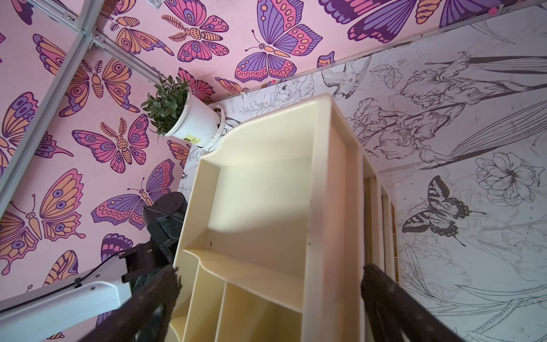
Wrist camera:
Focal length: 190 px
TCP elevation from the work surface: 27.4 cm
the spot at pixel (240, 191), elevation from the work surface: 22.0 cm
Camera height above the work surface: 36.1 cm
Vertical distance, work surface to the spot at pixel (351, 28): 4.6 cm
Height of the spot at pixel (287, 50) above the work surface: 5.8 cm
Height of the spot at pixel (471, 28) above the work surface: 0.0 cm
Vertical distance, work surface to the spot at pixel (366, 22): 4.6 cm
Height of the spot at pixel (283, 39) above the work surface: 8.8 cm
